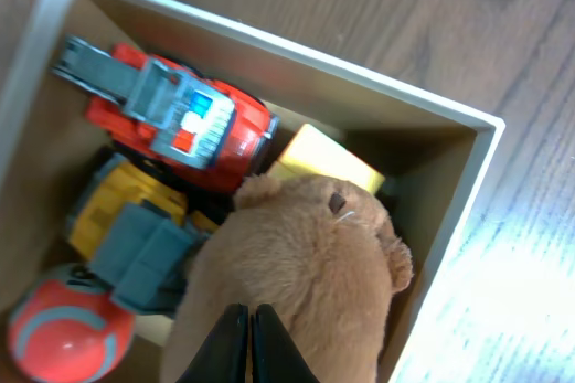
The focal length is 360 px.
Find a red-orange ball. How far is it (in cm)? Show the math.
Pixel: (70, 334)
Edges: (26, 375), (108, 293)
Size in the image = √((108 − 26)² + (375 − 293)²) = 116 px
Physical size ≈ 5.2 cm
Distance from the camera = focal length × physical size ÷ size in the image = 360 × 5.2 ÷ 116 = 16.1 cm
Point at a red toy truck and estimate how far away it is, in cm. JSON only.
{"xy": [182, 107], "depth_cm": 16.3}
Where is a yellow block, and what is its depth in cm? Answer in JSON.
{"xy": [331, 162], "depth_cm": 18.1}
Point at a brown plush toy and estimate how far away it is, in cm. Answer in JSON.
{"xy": [308, 262], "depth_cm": 10.9}
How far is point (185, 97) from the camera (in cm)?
16.2
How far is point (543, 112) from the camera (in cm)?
21.9
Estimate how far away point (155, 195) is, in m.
0.184
